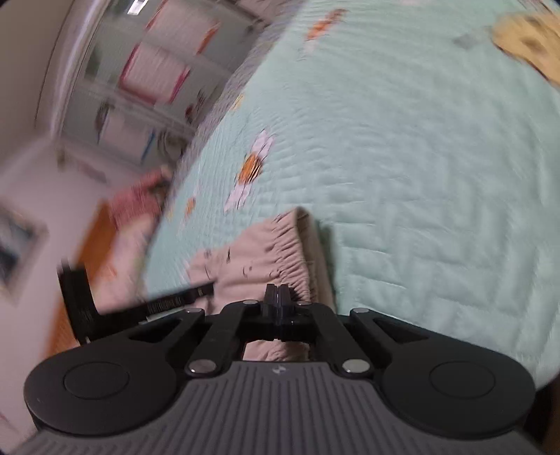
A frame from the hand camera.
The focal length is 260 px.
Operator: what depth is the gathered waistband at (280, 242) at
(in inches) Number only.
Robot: 6.2
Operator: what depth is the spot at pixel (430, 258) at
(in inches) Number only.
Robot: 4.2
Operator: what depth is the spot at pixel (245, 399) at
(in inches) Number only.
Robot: 1.8
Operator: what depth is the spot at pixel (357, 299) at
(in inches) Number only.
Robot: 5.3
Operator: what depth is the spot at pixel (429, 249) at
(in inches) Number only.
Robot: 4.3
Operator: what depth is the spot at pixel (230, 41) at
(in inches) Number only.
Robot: 72.0
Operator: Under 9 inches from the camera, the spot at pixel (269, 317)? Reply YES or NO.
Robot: YES
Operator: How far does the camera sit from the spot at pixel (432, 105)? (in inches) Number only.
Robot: 5.1
